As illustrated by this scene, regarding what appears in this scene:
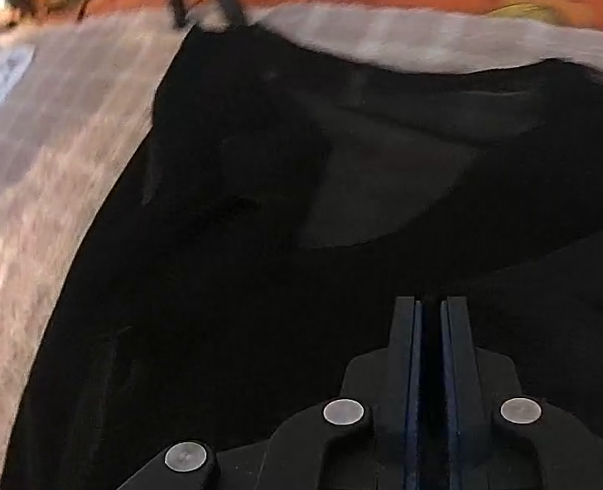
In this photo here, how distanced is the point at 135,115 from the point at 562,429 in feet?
1.035

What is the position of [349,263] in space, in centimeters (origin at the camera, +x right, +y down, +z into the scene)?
(1.9, 0.7, 20.3)

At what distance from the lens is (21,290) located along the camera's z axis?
29.5 cm

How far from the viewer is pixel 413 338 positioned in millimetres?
96

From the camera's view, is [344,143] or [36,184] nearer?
[344,143]

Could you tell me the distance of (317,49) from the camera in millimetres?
276

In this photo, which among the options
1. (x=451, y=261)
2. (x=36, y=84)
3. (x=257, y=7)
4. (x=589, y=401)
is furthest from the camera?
(x=36, y=84)

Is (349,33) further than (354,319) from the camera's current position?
Yes

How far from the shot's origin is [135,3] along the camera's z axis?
41.6 centimetres

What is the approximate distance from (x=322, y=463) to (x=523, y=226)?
0.461ft

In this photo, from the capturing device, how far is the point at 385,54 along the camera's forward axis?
0.843 feet

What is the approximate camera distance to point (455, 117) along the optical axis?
213mm

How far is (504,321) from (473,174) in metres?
0.066

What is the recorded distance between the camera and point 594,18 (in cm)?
22.5

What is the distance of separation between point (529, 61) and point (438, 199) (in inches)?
3.60

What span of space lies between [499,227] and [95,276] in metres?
0.199

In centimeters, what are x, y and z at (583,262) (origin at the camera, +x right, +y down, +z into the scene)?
(9.5, 0.8, 15.6)

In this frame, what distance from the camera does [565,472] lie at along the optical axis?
2.31 inches

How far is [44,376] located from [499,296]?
0.745 feet

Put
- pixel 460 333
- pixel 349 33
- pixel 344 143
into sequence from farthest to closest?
pixel 349 33
pixel 344 143
pixel 460 333

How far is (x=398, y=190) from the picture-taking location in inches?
8.26

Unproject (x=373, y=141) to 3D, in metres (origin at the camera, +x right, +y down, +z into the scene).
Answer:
(0.032, -0.047, 0.229)

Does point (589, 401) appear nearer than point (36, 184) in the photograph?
Yes
